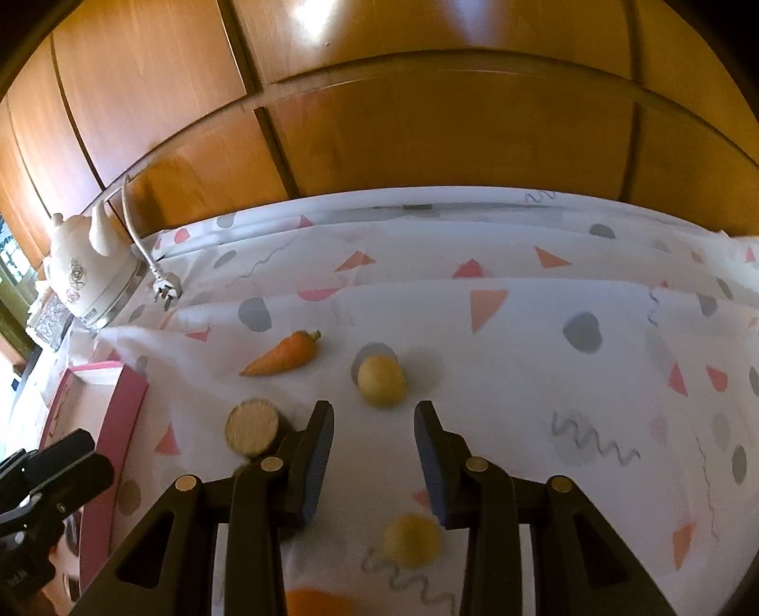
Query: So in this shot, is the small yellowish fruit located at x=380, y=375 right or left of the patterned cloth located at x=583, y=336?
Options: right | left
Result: left
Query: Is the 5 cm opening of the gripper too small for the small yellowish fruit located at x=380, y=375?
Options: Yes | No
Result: No
